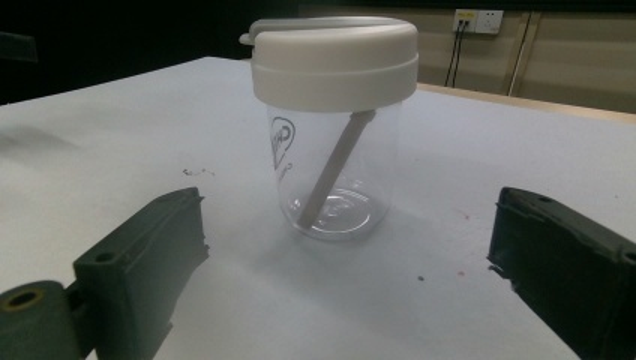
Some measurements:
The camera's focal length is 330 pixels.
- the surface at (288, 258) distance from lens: 18.5 cm
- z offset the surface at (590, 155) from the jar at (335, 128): 13.0 cm
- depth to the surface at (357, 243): 19.4 cm
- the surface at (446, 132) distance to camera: 32.3 cm
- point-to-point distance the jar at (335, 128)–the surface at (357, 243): 7.9 cm
